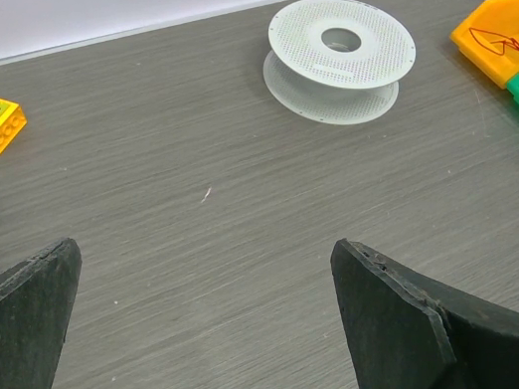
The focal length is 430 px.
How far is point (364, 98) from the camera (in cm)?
60.9
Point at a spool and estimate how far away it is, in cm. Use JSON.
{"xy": [339, 60], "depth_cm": 55.5}
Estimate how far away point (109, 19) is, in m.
0.67
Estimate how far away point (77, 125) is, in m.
0.56
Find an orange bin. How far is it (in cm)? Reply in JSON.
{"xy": [503, 20], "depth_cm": 65.8}
